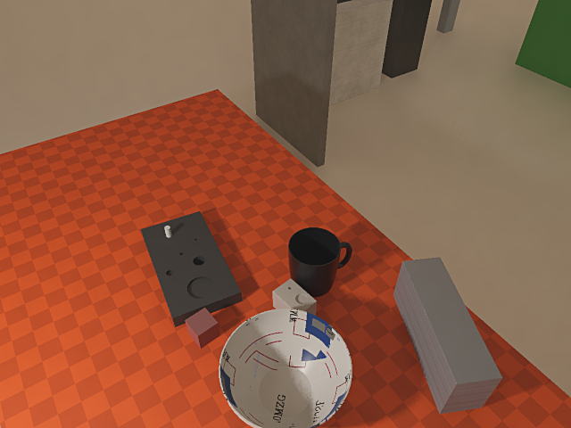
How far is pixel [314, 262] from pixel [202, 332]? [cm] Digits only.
24.1
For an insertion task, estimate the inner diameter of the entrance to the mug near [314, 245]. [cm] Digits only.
8.2
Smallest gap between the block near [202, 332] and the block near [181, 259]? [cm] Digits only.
1.0
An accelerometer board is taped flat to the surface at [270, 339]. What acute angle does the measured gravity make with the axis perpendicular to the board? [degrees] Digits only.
53
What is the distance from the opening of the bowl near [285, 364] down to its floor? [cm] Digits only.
7.5
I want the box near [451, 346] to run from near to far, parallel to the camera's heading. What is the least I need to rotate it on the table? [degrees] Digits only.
9
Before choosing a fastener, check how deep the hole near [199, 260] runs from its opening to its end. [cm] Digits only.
1.6
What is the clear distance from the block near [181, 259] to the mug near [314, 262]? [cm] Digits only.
8.7
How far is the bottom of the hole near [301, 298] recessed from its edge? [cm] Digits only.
0.3
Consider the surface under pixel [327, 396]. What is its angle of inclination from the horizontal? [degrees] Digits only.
49
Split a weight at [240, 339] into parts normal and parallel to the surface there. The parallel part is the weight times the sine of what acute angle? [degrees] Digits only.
70
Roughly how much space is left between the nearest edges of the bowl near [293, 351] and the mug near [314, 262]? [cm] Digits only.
7.6
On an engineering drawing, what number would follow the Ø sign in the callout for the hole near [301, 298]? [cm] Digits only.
2.0
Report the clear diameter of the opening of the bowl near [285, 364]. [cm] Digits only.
17.1
